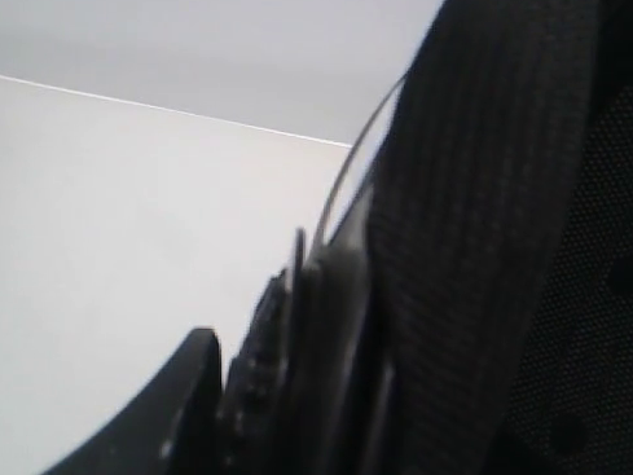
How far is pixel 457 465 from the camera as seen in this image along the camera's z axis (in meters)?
0.071

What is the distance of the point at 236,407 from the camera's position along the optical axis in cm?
8.8

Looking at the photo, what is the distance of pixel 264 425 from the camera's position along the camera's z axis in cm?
8.3

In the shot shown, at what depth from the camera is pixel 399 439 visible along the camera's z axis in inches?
2.87

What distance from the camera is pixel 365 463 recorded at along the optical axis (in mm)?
74

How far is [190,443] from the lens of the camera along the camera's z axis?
3.01 inches

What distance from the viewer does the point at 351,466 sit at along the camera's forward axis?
0.075 meters

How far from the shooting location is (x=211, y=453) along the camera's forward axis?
0.263ft
